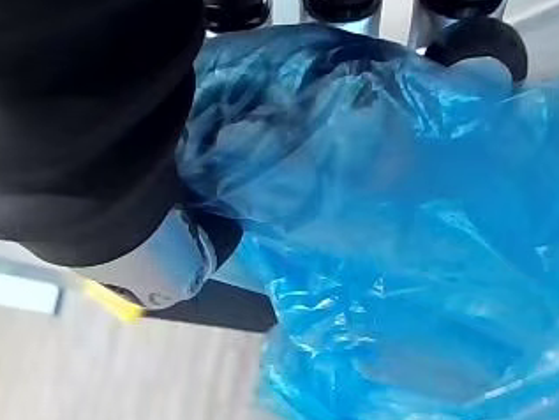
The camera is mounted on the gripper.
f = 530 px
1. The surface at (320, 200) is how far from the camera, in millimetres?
104 millimetres
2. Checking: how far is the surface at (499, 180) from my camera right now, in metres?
0.105 metres
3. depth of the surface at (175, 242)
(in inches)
3.9 inches
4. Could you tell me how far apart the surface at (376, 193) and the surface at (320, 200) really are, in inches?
0.4 inches
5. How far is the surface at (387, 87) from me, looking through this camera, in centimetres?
10.6 centimetres
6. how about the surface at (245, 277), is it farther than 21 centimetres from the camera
nope
